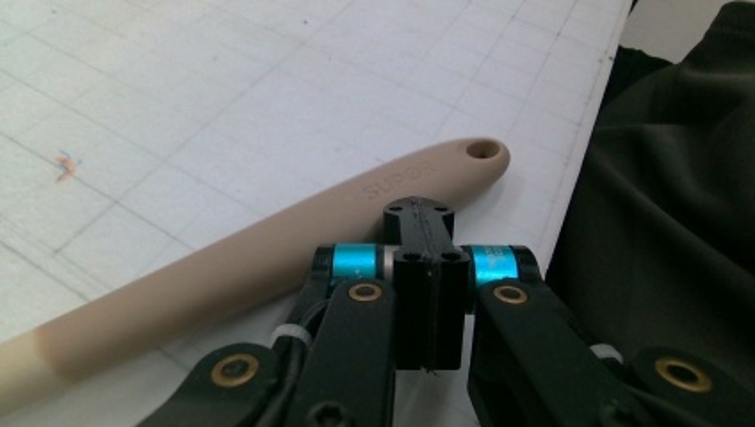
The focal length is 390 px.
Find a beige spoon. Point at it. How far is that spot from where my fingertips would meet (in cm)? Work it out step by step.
Where the fingertips would meet: at (410, 239), depth ≈ 11.4 cm
Beige spoon: at (267, 267), depth ≈ 8.7 cm
Forward = object depth − fingertip depth = 8.7 − 11.4 = -2.7 cm
Right of the fingertips ≈ -3.4 cm
Down from the fingertips ≈ 0.5 cm
Total distance = √(forward² + right² + down²) = √((-2.7)² + (-3.4)² + 0.5²) = 4.4 cm
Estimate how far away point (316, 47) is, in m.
0.168
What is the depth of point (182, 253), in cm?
11.1
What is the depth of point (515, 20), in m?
0.193
